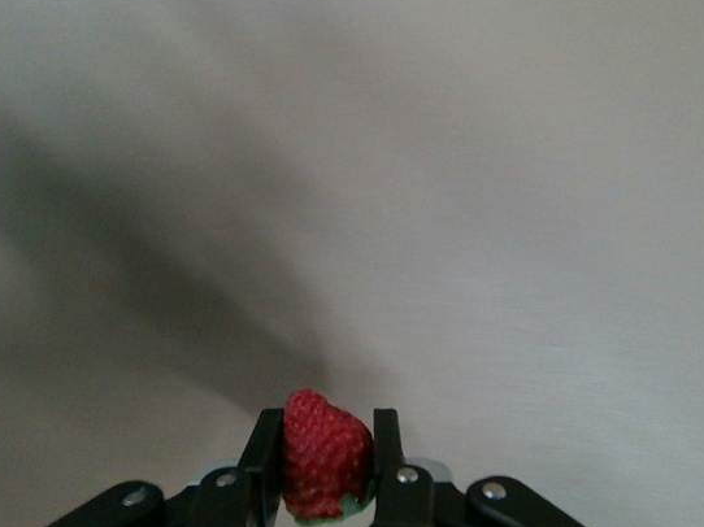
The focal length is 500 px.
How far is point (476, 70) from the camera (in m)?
0.198
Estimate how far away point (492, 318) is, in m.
0.197
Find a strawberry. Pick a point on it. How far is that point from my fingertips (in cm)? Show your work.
Where the fingertips would meet: at (328, 435), depth ~ 16.4 cm
Strawberry: at (322, 454), depth ~ 13.7 cm
Forward = object depth - fingertip depth = 13.7 - 16.4 = -2.7 cm
Right of the fingertips ~ 0.0 cm
Down from the fingertips ~ -0.5 cm
Total distance = sqrt(forward**2 + right**2 + down**2) = sqrt((-2.7)**2 + 0.0**2 + (-0.5)**2) = 2.7 cm
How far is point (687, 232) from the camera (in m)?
0.201
